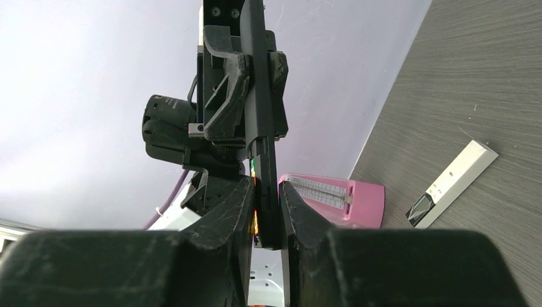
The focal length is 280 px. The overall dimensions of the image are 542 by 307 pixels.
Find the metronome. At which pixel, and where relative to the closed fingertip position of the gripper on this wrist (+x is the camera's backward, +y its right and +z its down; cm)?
(338, 199), offset (-38.7, 13.1, 7.1)

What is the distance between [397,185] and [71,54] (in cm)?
73.5

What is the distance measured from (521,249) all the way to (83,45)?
82.3 centimetres

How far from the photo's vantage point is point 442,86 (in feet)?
1.61

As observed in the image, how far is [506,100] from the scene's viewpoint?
37.2 centimetres

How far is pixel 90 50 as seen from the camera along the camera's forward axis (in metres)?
0.60

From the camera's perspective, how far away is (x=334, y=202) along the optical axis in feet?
1.76

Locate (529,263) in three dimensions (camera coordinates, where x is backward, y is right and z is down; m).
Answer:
(-0.292, 0.273, 0.116)

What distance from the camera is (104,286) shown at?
3.0 cm

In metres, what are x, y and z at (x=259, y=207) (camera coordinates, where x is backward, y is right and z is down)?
(-0.140, -0.007, 0.027)

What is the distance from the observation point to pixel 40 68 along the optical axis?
23.62 inches

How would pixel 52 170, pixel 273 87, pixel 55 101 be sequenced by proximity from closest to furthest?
1. pixel 273 87
2. pixel 55 101
3. pixel 52 170

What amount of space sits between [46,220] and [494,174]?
0.94 metres

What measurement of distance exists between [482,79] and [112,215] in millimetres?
842

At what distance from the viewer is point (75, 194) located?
2.255 feet

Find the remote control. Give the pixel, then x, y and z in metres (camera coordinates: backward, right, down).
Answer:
(263, 160), at (-0.145, -0.005, 0.003)

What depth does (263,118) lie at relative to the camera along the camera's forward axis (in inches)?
5.82

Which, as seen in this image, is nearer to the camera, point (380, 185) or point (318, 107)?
point (380, 185)
